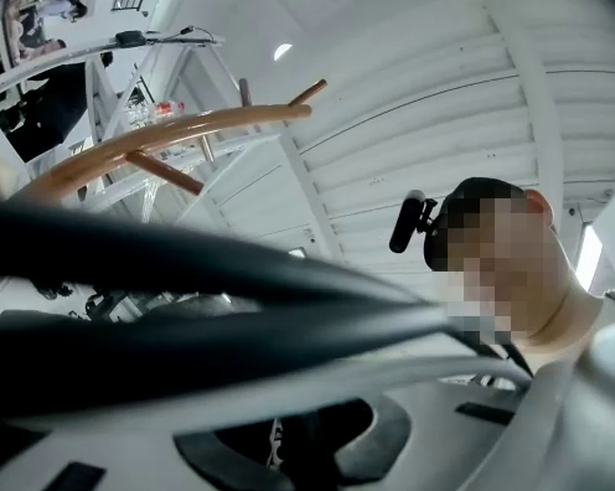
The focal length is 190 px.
### How far are the spot at [406, 273] and the spot at [259, 239] from each other?
[A] 1.30 meters
[B] 0.48 meters
[C] 0.79 meters
[D] 2.14 meters
D

### How far are the spot at [378, 274] and the spot at [409, 155] from each other?
[A] 4.65 meters
[B] 8.81 meters
[C] 2.45 meters
[D] 1.29 meters
D

### How far are the spot at [246, 225] and the spot at [252, 174] from each other?
[A] 0.95 meters
[B] 1.74 meters
[C] 3.19 meters
A

### Which is closer to the camera if you compare the spot at [252, 174] and the spot at [406, 273]?
[A] the spot at [406, 273]
[B] the spot at [252, 174]
A

### Depth comparison between the spot at [378, 274] and the spot at [409, 155]: which is farther?
[A] the spot at [409, 155]
[B] the spot at [378, 274]
B

### Work out which of the spot at [256, 185] and the spot at [246, 225] is closer to the camera.
[A] the spot at [256, 185]
[B] the spot at [246, 225]
A

### For this image, determine the depth of the spot at [259, 239].
[A] 1.71 meters
[B] 0.99 meters
[C] 2.95 meters
[D] 5.09 meters
C

